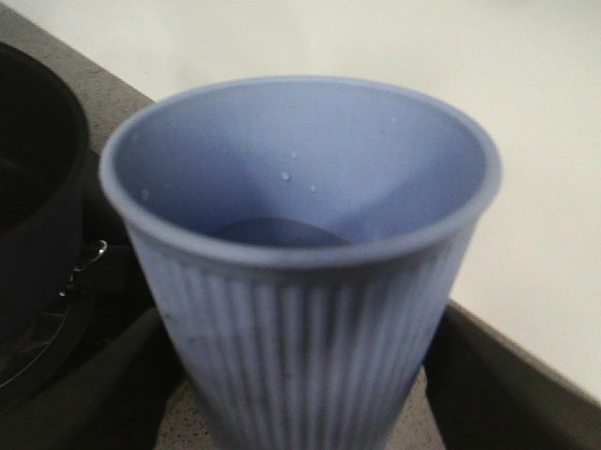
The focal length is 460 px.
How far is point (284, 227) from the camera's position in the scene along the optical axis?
15.6cm

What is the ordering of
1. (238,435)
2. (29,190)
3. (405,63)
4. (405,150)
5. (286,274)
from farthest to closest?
(405,63) > (29,190) > (405,150) > (238,435) > (286,274)

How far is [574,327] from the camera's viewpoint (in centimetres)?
39.8

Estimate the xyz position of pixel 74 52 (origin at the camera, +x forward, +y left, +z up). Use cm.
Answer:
(49.6, 24.5, 17.5)

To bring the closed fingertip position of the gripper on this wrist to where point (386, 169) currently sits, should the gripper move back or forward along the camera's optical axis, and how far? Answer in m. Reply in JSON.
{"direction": "forward", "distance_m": 0.024}

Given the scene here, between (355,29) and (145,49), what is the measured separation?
224 mm

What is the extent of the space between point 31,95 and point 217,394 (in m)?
0.23

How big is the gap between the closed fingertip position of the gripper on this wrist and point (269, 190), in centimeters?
5.3

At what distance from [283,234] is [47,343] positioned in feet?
0.69

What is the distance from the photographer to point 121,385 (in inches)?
3.41

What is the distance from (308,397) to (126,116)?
425 mm

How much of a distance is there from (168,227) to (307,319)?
0.03 m

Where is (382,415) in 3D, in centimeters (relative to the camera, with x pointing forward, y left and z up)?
(10.9, -1.8, -4.7)

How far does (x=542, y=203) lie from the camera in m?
0.35

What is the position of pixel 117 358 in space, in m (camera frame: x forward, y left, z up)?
(0.088, 0.035, -0.027)

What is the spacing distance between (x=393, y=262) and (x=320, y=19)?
0.33m

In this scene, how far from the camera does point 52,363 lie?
0.914ft

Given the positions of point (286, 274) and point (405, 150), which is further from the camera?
point (405, 150)

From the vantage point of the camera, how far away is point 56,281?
0.782 ft

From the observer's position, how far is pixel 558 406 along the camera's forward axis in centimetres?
7.1

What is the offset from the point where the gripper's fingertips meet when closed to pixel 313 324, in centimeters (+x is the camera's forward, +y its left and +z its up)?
(-3.8, -0.1, 1.3)

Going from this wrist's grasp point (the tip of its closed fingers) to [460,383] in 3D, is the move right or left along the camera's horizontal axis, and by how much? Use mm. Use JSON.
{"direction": "right", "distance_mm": 33}

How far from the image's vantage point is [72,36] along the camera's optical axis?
49.1cm

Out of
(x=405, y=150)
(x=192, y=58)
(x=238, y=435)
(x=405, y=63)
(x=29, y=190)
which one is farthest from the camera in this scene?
(x=192, y=58)

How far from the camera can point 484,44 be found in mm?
307

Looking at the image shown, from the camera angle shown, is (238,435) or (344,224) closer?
(238,435)

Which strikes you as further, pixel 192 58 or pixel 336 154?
pixel 192 58
